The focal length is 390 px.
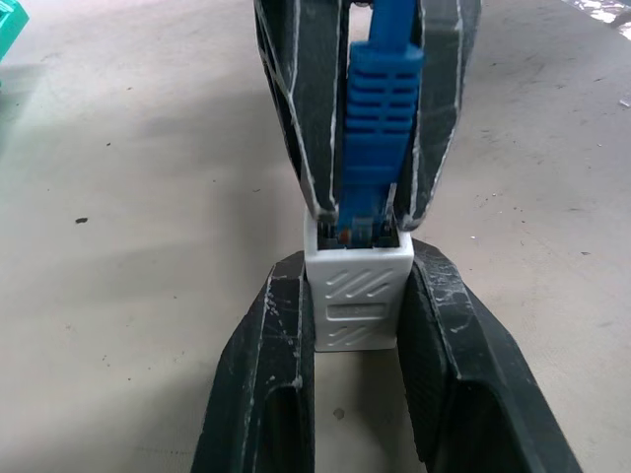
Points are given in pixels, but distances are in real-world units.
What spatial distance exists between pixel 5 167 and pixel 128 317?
107 mm

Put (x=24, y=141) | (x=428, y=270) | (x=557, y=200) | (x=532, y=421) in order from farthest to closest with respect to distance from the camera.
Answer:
(x=24, y=141) > (x=557, y=200) > (x=428, y=270) > (x=532, y=421)

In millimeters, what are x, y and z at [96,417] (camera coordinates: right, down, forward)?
(-50, 41, 87)

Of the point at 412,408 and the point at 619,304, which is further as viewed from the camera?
the point at 619,304

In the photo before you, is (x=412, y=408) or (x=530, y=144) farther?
(x=530, y=144)

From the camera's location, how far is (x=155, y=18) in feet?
0.79

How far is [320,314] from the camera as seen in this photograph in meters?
0.08

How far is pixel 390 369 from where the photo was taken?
9.1 centimetres

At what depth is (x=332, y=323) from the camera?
0.281ft

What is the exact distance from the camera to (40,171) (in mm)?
152

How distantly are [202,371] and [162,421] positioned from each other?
0.044ft

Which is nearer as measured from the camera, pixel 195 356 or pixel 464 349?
pixel 464 349

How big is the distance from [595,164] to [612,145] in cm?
1.3

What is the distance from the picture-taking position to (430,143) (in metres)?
0.07

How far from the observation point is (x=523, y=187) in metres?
0.12

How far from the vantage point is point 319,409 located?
0.09 metres

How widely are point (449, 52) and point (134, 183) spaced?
115 millimetres

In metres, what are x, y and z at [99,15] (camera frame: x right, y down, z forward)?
(-0.142, -0.147, 0.252)

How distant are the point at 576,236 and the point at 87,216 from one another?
153mm

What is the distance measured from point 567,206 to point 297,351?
0.10 metres

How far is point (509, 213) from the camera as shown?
117mm

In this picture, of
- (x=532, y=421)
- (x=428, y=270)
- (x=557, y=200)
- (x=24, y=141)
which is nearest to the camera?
(x=532, y=421)

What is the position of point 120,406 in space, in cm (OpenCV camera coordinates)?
(-4.5, 3.9, 8.8)
